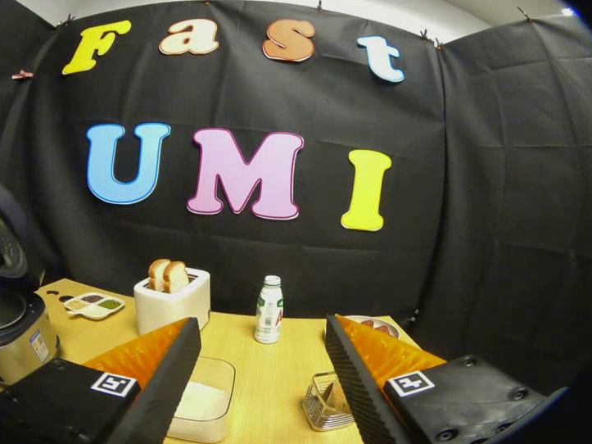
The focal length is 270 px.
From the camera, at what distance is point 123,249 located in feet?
2.472

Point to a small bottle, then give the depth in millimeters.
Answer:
[269, 310], 592 millimeters

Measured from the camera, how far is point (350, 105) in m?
0.876

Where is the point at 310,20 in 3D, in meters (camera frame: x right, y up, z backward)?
(0.098, 0.978, -0.817)

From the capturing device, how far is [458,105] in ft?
2.905

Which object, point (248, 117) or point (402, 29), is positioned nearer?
point (248, 117)

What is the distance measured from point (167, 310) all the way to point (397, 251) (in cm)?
81.8

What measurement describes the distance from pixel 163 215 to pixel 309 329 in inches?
24.03

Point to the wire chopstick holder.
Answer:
(329, 403)

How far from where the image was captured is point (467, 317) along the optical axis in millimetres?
791

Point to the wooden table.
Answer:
(271, 360)

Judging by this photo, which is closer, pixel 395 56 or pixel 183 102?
pixel 183 102

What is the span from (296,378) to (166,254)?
601 millimetres

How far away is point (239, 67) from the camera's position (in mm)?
779

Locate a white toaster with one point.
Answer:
(173, 299)

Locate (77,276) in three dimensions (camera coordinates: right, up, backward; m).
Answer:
(-0.783, -0.249, -0.696)

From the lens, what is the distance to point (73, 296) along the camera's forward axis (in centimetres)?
60.0

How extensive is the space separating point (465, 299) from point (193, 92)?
4.318 ft

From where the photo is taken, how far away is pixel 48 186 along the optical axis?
0.611m

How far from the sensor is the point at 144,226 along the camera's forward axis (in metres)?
0.767

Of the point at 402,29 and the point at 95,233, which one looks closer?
the point at 95,233
